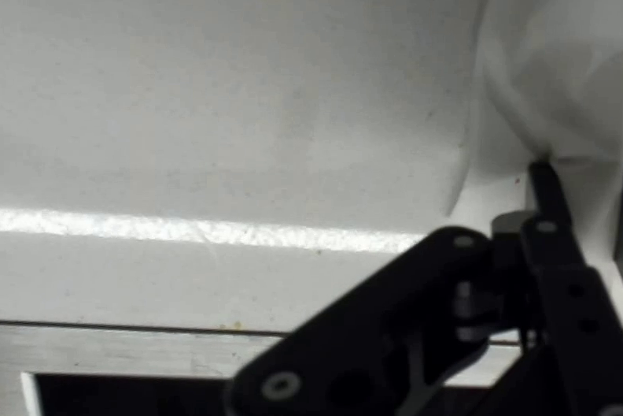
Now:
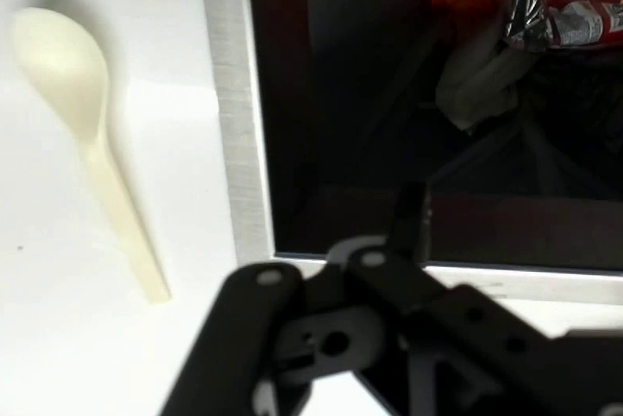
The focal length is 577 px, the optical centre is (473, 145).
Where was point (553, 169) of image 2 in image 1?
hidden
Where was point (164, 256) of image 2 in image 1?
out of view
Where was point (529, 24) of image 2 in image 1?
hidden
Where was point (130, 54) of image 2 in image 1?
out of view
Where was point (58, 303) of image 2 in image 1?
out of view
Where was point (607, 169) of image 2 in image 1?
hidden
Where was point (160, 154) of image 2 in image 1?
out of view
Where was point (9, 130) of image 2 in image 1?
out of view
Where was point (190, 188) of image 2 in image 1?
out of view
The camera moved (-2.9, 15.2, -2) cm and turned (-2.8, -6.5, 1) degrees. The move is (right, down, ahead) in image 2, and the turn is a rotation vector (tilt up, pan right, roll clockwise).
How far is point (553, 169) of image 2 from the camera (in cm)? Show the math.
Match in image 1: hidden, so can't triangulate
Estimated depth ≈ 57.9 cm
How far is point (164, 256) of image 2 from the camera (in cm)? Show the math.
Match in image 1: out of view, so can't triangulate
Estimated depth ≈ 28.1 cm
